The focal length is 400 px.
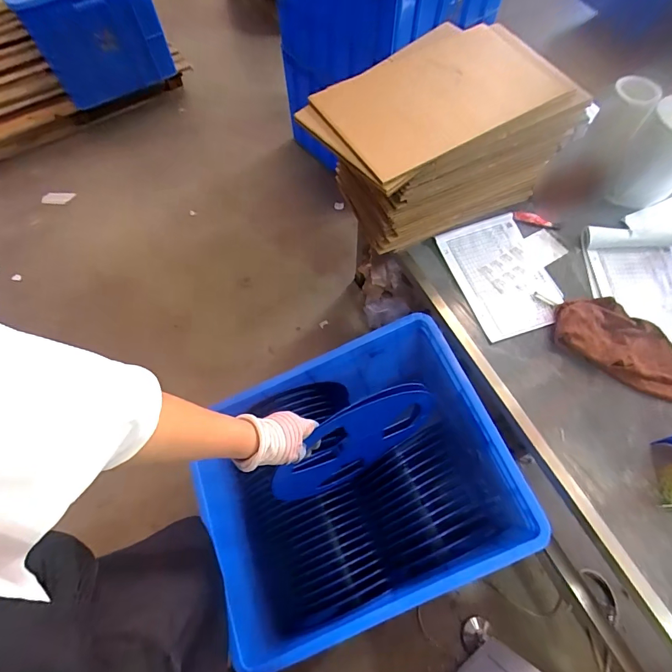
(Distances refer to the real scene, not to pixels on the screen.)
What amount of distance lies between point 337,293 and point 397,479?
0.796m

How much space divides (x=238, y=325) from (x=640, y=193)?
120.4 centimetres

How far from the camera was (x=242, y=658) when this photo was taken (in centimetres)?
69.3

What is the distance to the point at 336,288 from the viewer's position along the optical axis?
4.809 feet

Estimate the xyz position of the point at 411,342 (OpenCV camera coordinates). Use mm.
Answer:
(169, 14, 901)

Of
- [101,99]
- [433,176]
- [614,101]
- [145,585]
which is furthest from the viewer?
[101,99]

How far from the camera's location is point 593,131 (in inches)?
39.49

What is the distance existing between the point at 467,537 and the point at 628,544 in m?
0.272

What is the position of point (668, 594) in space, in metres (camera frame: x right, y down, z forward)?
(0.555, 0.430, 0.667)

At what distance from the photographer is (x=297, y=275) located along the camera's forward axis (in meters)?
1.529

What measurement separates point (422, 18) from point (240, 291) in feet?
3.191

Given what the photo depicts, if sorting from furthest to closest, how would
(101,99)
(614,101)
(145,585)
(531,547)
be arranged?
(101,99)
(614,101)
(531,547)
(145,585)

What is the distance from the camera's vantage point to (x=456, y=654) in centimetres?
96.8

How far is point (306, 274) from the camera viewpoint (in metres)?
1.542

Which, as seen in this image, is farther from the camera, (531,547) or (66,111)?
(66,111)

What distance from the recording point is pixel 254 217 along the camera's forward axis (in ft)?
5.321

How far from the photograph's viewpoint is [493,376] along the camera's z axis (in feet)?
2.759

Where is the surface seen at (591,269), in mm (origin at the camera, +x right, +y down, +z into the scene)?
(576, -150, 900)

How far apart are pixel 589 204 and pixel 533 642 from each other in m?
1.117

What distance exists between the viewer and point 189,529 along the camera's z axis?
2.032 feet

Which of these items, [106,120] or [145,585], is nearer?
[145,585]

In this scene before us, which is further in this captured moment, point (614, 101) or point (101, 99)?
point (101, 99)

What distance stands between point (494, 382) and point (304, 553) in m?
0.519
